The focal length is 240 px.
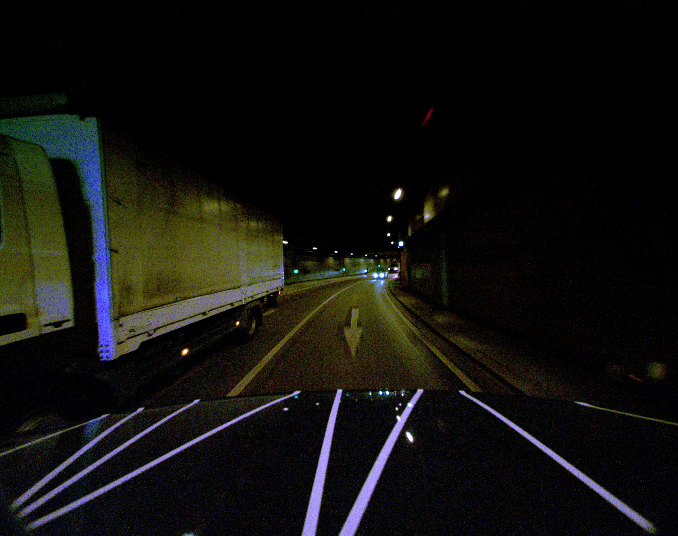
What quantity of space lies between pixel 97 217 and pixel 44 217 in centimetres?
31

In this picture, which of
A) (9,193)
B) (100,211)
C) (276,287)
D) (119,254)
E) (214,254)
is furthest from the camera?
(276,287)

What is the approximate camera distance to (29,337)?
1.65 meters

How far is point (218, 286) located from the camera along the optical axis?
378 cm

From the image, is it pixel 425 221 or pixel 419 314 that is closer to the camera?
pixel 419 314

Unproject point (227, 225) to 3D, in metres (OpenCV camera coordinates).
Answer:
(-1.93, -0.77, 4.08)

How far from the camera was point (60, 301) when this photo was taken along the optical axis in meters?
1.84

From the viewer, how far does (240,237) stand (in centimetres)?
453

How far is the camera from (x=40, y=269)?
174 centimetres

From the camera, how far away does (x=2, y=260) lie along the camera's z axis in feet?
5.12

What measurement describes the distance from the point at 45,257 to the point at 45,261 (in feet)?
0.10

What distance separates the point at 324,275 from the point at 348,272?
41.5 ft

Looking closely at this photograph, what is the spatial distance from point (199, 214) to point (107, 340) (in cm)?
186

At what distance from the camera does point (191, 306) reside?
124 inches

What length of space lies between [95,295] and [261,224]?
382cm

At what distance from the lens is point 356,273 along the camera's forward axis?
182 ft

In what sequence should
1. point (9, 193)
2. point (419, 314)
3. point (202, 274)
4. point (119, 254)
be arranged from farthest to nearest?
point (419, 314), point (202, 274), point (119, 254), point (9, 193)

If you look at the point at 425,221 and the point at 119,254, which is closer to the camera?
the point at 119,254

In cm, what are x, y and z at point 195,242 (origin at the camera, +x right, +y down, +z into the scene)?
(-197, -38, 323)

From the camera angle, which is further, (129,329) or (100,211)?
(129,329)

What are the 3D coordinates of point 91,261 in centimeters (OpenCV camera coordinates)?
(-220, -8, 211)

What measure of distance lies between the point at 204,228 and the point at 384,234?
878 inches

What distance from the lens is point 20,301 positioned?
1633 millimetres
